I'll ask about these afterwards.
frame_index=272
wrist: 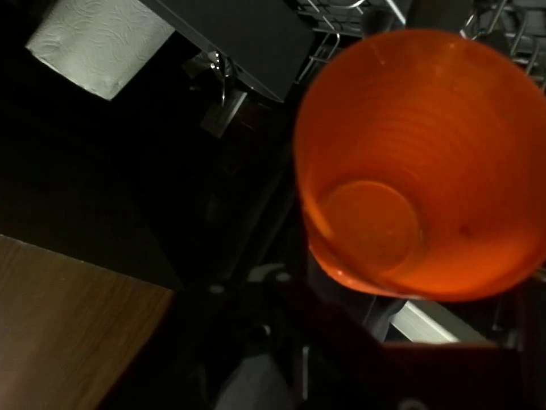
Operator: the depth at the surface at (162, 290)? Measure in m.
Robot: 0.709
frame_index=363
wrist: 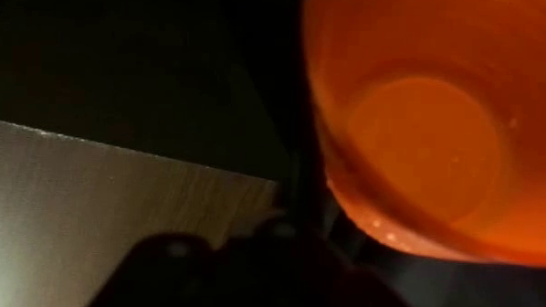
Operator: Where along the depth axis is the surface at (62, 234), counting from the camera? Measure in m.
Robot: 0.675
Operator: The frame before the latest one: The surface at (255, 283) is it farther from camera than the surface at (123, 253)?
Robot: Nope
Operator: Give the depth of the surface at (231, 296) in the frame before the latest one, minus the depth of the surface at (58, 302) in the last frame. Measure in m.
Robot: -0.609
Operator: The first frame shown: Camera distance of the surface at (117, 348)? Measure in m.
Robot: 0.709
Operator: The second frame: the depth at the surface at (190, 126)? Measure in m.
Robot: 0.729
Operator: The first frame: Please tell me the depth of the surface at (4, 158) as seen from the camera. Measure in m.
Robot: 0.880
